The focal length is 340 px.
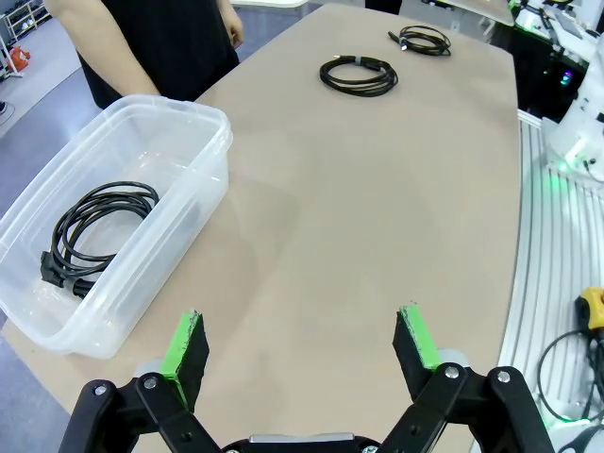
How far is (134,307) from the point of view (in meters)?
0.336

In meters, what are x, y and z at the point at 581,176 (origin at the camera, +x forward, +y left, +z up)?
(0.677, -0.744, 0.149)

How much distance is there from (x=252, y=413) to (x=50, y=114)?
2.979m

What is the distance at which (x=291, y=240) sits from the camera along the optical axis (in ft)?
1.387

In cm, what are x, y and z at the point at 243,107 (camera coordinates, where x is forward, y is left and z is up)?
(57.9, 10.2, 22.4)

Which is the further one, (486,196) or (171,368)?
(486,196)

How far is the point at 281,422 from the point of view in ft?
0.993

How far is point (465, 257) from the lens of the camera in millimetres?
408

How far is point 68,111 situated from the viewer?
2159 mm

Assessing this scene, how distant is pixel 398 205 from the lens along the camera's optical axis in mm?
453

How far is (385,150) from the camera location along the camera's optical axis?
0.515m

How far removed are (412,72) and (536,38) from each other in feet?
4.383

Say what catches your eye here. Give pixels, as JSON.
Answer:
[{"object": "clear plastic bin", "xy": [199, 202]}]

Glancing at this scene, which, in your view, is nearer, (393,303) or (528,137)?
(393,303)

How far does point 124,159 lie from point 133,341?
27.7 centimetres

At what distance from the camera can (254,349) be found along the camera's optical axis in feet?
1.135

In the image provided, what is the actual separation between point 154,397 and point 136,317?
305mm

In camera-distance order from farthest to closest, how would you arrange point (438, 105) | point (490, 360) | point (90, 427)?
point (438, 105)
point (490, 360)
point (90, 427)
